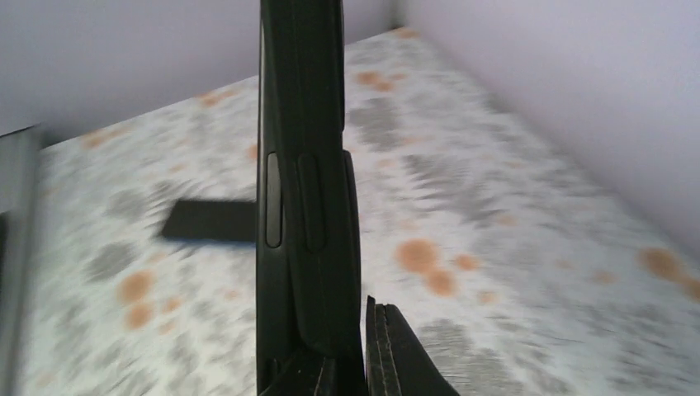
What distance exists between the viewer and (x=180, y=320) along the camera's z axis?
0.40 meters

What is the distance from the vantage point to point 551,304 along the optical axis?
37.2cm

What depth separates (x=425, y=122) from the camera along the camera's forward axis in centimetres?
55.7

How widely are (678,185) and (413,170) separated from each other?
0.29 metres

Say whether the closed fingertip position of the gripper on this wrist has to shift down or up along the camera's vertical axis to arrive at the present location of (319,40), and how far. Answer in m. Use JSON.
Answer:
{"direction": "up", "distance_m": 0.060}

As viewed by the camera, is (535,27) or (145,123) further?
(145,123)

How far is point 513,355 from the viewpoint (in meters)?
0.34

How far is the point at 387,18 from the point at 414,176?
1.489 ft

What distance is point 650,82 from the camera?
36.4cm

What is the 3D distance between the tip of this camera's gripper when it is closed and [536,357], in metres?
0.33

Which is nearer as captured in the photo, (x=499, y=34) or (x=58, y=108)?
(x=499, y=34)

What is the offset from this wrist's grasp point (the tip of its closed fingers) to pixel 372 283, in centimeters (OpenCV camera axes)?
(2.2, 6.0, 30.8)

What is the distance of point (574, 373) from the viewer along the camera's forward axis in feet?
1.09

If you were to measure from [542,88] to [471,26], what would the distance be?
0.17m

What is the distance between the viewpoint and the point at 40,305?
1.385 feet

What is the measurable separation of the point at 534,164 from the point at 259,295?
50.4 centimetres

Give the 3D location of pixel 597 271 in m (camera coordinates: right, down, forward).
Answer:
(0.272, 0.077, 0.389)

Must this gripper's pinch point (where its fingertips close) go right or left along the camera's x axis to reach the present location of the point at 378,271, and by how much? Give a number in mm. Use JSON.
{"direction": "right", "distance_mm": 29}

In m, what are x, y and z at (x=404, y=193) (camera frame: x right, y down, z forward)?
(0.070, -0.010, 0.477)

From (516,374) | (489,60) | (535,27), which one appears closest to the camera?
(516,374)

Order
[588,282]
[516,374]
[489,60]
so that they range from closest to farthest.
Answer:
[516,374]
[588,282]
[489,60]

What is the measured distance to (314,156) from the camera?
6.1cm

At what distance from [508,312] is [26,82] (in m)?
0.80

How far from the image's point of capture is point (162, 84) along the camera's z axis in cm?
67.1

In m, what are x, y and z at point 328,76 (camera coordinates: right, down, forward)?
(-0.004, -0.021, 0.059)

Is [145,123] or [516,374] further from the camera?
[145,123]

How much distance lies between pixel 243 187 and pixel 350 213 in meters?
0.47
